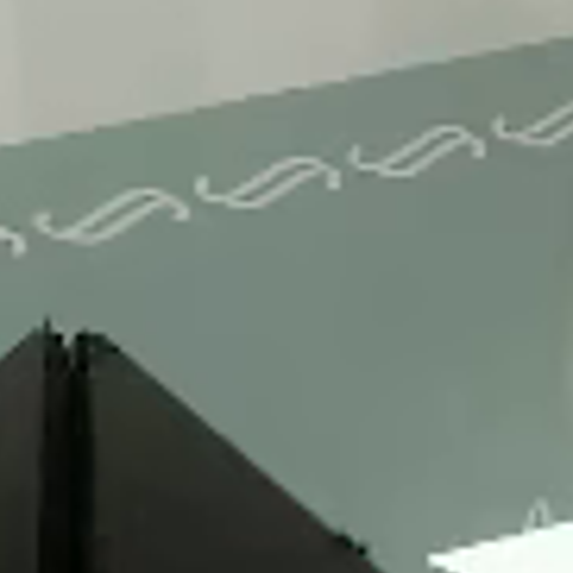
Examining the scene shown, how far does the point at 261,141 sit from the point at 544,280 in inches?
3.13

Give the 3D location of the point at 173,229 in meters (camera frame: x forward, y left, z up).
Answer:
(0.316, 0.023, 0.012)

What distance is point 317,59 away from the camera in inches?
12.54

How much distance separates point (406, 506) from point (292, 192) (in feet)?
0.267

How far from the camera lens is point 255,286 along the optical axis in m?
0.327

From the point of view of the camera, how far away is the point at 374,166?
0.331 m

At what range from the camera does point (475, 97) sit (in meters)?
0.337

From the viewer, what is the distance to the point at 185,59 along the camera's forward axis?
30.6 centimetres

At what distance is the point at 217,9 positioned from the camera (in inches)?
12.05

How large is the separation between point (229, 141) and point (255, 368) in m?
0.051

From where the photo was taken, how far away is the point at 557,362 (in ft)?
1.193

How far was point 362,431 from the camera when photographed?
0.348 meters

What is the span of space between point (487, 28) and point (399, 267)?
0.056 meters

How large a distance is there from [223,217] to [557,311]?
0.087m

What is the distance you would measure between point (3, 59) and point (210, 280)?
66mm

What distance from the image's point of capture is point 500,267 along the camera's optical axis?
1.151 feet

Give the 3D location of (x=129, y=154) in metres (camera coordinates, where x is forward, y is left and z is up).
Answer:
(0.307, 0.032, 0.027)

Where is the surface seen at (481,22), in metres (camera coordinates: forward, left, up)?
(0.332, -0.042, 0.057)
